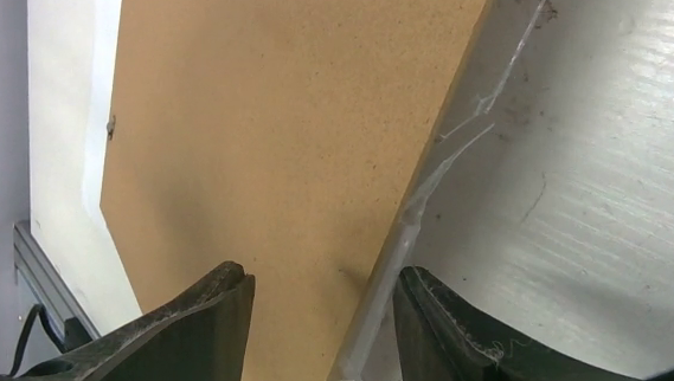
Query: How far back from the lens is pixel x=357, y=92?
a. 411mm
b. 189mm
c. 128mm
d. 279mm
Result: b.
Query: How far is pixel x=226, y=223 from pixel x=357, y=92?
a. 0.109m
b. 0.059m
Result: a.
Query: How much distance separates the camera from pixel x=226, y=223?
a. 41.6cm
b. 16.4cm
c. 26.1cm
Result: c.
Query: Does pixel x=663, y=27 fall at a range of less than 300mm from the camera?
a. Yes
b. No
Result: a.
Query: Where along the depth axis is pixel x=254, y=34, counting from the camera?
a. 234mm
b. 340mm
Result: a.
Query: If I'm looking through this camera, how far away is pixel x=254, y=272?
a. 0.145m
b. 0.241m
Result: b.
